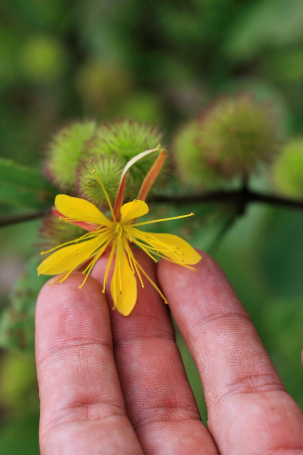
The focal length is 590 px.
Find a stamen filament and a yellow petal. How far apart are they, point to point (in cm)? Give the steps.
Stamen filament: pixel (162, 220), depth ≈ 13.4 cm
Yellow petal: pixel (126, 286), depth ≈ 13.7 cm
Gap across the image ≈ 1.8 cm
Depth gap = 13.7 − 13.4 = 0.3 cm
Total distance = √(gap across the image² + depth gap²) = √(1.8² + 0.3²) = 1.8 cm
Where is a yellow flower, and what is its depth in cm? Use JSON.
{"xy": [116, 240], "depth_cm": 14.1}
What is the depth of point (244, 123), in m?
0.159
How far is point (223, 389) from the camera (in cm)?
12.8
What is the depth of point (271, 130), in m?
0.162
